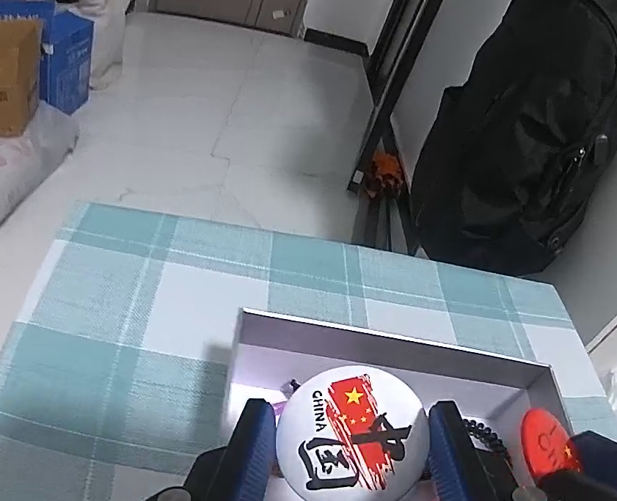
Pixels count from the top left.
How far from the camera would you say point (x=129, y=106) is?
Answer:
1298 mm
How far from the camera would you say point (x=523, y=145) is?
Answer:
456 mm
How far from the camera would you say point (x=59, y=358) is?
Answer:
221 mm
